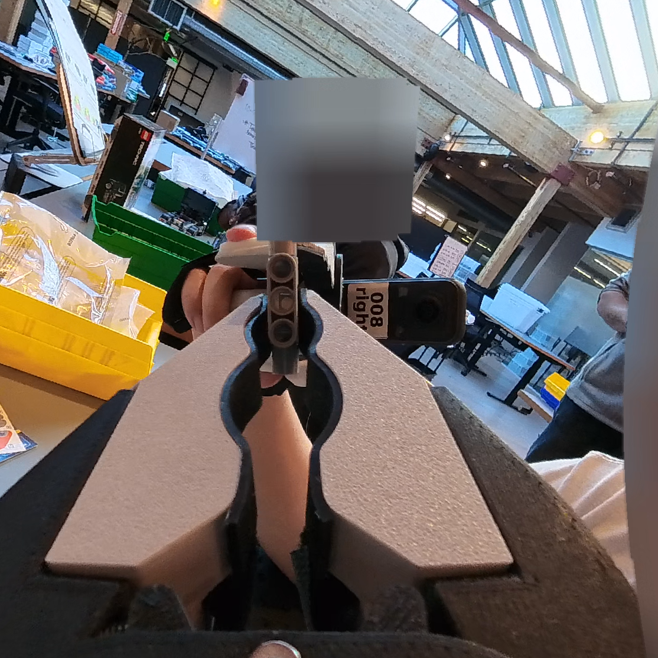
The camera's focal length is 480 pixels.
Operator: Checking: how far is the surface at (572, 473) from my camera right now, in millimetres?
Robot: Looks like 432 millimetres.
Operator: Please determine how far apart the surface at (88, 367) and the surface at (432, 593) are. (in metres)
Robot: That's roughly 0.585 metres.
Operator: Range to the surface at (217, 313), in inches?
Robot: It's roughly 9.9 inches from the lens.
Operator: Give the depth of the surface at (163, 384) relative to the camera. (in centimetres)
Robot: Maybe 9.4 centimetres.
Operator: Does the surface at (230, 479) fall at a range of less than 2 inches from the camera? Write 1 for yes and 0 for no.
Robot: 0
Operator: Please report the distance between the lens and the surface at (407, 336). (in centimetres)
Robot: It's about 32.4 centimetres away.
